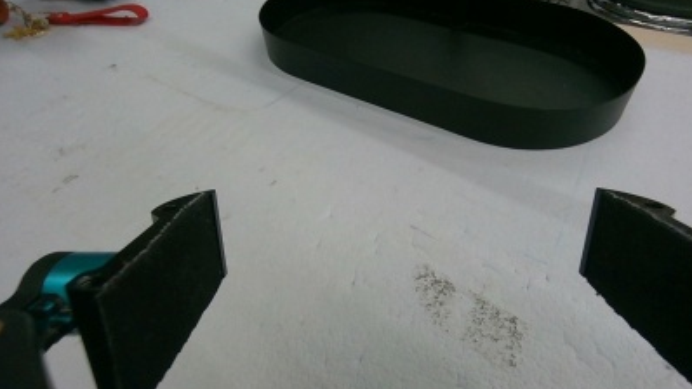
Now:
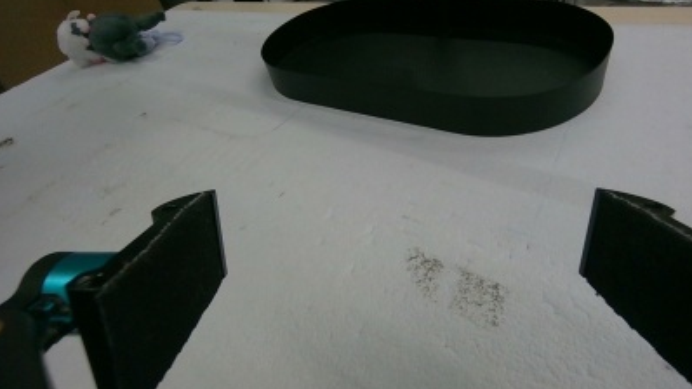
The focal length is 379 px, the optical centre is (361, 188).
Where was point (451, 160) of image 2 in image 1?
[464, 168]
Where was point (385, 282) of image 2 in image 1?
[390, 301]
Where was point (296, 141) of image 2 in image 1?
[292, 123]
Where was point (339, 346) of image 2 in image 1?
[336, 374]
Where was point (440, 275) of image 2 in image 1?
[452, 300]
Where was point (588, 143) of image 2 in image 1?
[609, 169]
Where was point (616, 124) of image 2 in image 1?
[637, 152]
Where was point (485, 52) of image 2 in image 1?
[502, 54]
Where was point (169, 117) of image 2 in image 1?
[144, 73]
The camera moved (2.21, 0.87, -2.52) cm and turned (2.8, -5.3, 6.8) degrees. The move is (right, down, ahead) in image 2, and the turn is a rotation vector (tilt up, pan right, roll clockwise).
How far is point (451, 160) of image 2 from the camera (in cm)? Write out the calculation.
In image 1: (464, 168)
Lens distortion: small
Without the rotation = (464, 168) rotated by (-2.8, 5.3, -6.8) degrees = (500, 172)
Parallax in x = 500 - 451 = 49 px
Pixels from centre = 500 - 361 = 139 px
Depth = (focal length · move right - pixels from centre · move ahead) / parallax = (379 · 2.21 - 139 · (-2.52)) / 49 = (837.59 - (-350.28)) / 49 = 1187.87 / 49 = 24.2 cm
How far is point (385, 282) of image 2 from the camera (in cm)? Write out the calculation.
In image 1: (390, 301)
Lens distortion: small
Without the rotation = (390, 301) rotated by (-2.8, 5.3, -6.8) degrees = (441, 317)
Parallax in x = 441 - 385 = 56 px
Pixels from centre = 441 - 361 = 80 px
Depth = (focal length · move right - pixels from centre · move ahead) / parallax = (379 · 2.21 - 80 · (-2.52)) / 56 = (837.59 - (-201.6)) / 56 = 1039.19 / 56 = 18.6 cm
